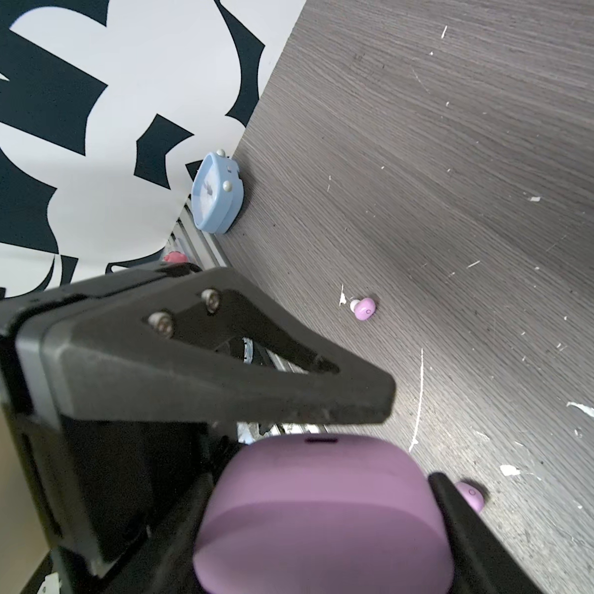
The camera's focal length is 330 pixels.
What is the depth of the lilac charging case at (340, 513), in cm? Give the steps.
True size ≈ 5.1 cm
Opposite edges: (204, 513), (440, 513)
Size in the image = 440 - 204 = 236 px
Depth = focal length · true size / size in the image = 330 · 5.1 / 236 = 7.1 cm
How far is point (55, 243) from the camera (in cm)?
53.3
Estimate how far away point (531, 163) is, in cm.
24.2
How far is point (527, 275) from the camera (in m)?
0.234
